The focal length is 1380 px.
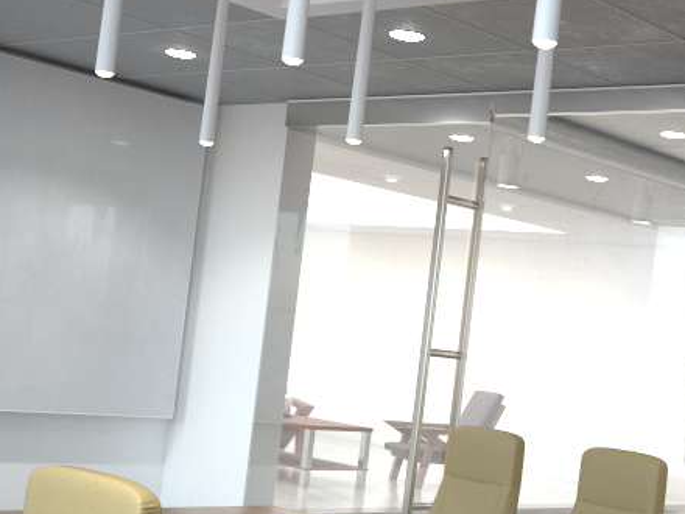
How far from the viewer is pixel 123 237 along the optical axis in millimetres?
10544

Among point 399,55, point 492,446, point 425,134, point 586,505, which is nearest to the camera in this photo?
point 586,505

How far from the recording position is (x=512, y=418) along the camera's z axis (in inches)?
346

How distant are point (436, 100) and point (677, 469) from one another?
3122 millimetres

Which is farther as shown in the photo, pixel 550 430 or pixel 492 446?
pixel 550 430

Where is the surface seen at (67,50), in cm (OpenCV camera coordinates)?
(-188, -141, 968)

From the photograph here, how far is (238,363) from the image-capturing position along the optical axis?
421 inches

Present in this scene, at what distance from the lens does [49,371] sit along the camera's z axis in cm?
1012

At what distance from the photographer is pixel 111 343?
10.5 m

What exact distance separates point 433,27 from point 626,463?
273cm

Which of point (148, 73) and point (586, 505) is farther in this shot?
point (148, 73)

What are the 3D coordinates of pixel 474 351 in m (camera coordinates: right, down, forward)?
(0.87, 0.62, 9.07)

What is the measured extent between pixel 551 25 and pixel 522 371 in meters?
5.25

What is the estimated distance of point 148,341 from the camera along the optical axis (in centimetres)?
1075

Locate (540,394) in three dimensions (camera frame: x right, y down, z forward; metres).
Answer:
(1.26, 0.87, 8.65)

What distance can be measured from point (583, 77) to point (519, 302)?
1513 mm

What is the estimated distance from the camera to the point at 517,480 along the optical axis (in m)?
6.59

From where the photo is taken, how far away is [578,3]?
6676mm

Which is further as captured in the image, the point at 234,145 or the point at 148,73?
the point at 234,145

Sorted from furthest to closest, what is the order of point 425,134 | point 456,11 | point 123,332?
point 123,332 > point 425,134 > point 456,11

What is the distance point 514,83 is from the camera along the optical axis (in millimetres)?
8816

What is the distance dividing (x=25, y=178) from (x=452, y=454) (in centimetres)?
443

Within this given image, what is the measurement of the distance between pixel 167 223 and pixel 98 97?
112 cm
